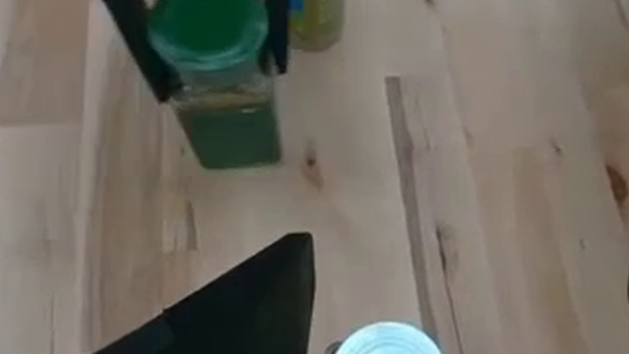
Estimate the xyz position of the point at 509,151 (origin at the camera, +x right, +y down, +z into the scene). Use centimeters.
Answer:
(12.1, -1.6, 38.5)

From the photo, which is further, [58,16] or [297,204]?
[58,16]

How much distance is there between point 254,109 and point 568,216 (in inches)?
8.07

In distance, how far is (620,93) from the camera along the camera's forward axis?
0.40 metres

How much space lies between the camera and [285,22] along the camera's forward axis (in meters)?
0.26

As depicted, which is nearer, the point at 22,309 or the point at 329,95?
the point at 22,309

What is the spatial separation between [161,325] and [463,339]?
29.3 cm

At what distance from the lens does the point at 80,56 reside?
408 mm

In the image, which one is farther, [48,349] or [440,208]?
[440,208]

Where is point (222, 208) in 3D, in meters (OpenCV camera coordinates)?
(-0.050, 0.017, 0.371)

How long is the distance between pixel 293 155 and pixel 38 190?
138 mm

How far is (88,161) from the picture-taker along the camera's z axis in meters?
0.38

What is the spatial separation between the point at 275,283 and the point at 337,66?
332 millimetres

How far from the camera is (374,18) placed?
421mm

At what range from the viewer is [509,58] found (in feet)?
1.35

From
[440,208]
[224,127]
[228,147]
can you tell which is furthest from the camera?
[440,208]

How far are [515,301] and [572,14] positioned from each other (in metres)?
0.21

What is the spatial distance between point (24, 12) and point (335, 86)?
0.20m

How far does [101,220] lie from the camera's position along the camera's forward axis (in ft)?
1.21

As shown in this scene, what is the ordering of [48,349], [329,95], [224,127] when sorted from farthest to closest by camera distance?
1. [329,95]
2. [48,349]
3. [224,127]

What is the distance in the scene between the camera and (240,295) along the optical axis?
0.274ft

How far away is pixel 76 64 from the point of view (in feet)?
1.33

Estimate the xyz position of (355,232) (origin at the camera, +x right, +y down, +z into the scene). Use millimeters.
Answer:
(24, 31, 366)
